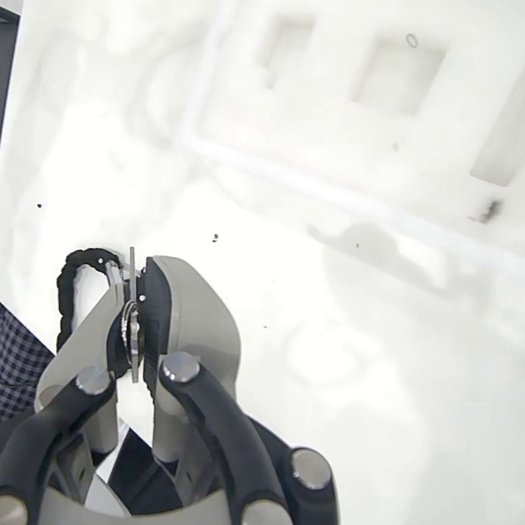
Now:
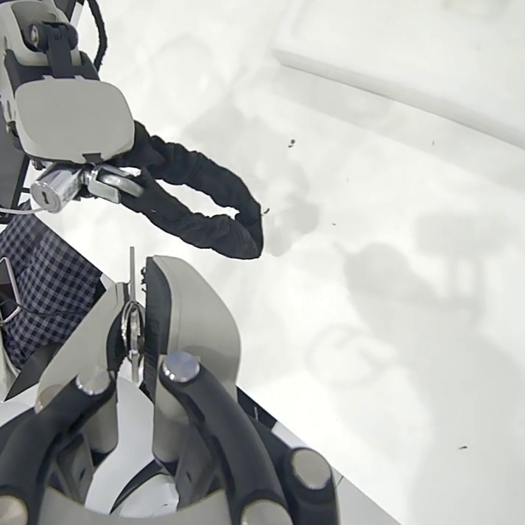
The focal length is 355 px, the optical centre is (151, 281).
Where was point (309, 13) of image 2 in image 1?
[212, 106]
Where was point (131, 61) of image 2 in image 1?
[58, 141]
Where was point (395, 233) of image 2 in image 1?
[326, 342]
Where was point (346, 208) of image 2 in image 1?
[275, 311]
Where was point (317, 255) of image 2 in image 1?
[252, 358]
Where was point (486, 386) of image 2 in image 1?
[434, 513]
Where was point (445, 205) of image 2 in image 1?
[376, 315]
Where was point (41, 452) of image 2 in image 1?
on the gripper
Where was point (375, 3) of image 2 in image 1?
[279, 94]
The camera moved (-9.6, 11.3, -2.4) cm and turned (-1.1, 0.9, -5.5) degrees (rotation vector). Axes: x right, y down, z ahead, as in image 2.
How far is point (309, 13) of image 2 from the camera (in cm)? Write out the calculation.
Same point in image 1: (212, 106)
Lens distortion: too large to triangulate
Estimated depth ≈ 34.9 cm
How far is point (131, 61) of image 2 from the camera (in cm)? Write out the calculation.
Same point in image 1: (58, 141)
Lens distortion: small
Corrected for the turn = (58, 141) rotated by (1.1, -0.9, 5.5) degrees = (66, 124)
Parallax in x = 66 − 131 = -65 px
Pixels from centre = 66 − 151 = -85 px
Depth = (focal length × move right − pixels from centre × move ahead) ÷ parallax = (355 × (-9.6) − (-85) × (-2.4)) ÷ (-65) = (-3408 − 204) ÷ (-65) = -3612 ÷ (-65) = 55.6 cm
